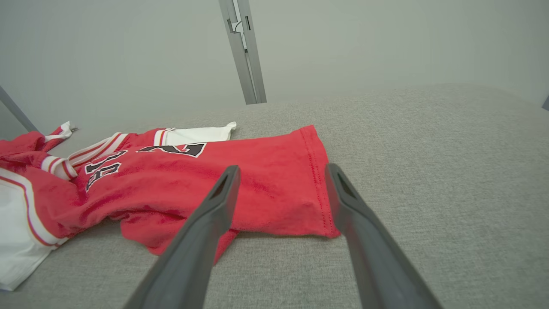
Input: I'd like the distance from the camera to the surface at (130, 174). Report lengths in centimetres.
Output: That's 22 centimetres.
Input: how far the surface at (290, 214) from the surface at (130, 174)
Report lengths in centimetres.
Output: The distance is about 17 centimetres.
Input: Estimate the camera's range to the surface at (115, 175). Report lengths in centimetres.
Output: The depth is 22 centimetres.
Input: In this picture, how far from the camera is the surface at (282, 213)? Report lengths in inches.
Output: That's 7 inches.
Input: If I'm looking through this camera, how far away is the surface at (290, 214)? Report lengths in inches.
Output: About 7 inches.
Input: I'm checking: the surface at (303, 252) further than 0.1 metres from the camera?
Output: Yep
